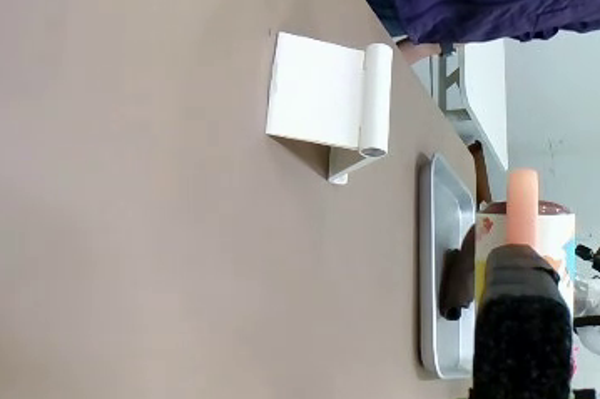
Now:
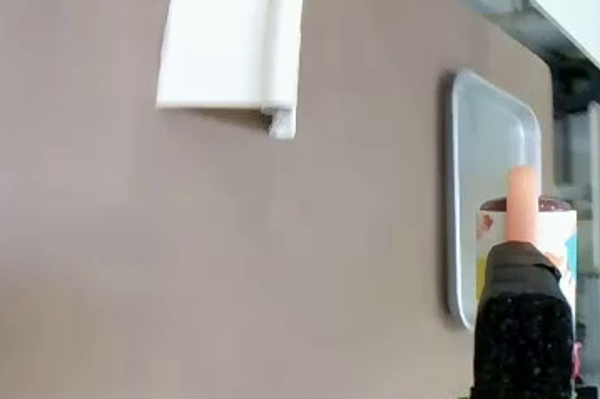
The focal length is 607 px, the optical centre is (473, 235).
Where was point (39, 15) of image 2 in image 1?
[195, 25]
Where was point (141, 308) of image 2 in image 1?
[243, 315]
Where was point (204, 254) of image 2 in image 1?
[285, 276]
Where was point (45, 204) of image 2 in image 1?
[187, 199]
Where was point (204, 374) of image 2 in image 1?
[280, 387]
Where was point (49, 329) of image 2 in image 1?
[178, 320]
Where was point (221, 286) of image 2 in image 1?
[294, 307]
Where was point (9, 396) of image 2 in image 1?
[140, 382]
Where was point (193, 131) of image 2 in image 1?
[284, 164]
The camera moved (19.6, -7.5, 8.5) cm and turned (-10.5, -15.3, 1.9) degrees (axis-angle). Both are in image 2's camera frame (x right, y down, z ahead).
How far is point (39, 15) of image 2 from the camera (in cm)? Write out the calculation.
In image 1: (195, 25)
Lens distortion: too large to triangulate
Depth by eye ≈ 32.6 cm
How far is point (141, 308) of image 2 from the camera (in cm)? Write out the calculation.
In image 1: (243, 315)
Lens distortion: too large to triangulate
Depth by eye ≈ 41.1 cm
